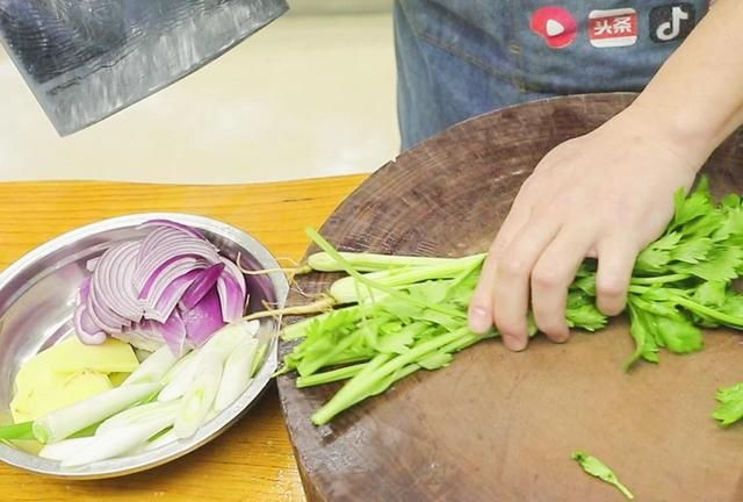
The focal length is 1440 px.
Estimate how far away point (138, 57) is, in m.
0.77
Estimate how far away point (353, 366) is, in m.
0.81
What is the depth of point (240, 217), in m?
1.04
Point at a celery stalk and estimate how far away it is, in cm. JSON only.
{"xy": [374, 260], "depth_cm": 84.6}
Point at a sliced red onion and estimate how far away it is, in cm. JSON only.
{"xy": [159, 291], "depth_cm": 89.4}
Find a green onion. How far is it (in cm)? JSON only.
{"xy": [89, 411], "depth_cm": 86.5}
